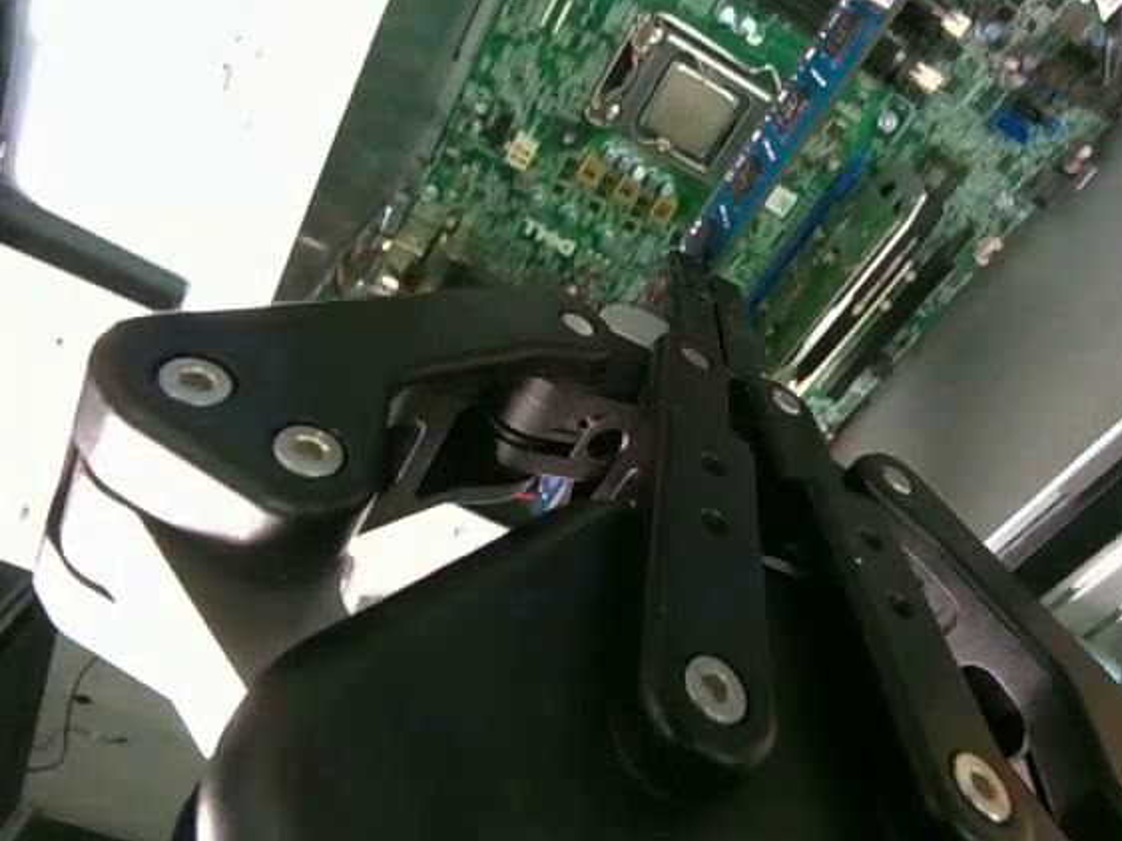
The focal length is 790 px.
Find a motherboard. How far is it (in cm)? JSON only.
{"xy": [662, 10], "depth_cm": 31.6}
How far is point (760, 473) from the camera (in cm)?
11.5
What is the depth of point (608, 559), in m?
0.084
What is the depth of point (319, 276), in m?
0.286
